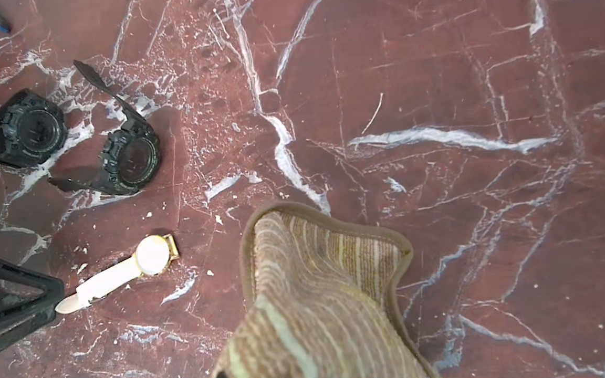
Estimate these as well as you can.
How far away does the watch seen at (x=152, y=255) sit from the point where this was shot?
27.0 cm
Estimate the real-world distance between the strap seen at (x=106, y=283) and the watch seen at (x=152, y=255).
4.4 cm
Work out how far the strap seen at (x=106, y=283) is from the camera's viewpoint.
26.6 cm
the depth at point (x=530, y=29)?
29.0 cm
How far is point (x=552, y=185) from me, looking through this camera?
26.4 cm
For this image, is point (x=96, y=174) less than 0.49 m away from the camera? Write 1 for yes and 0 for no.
1
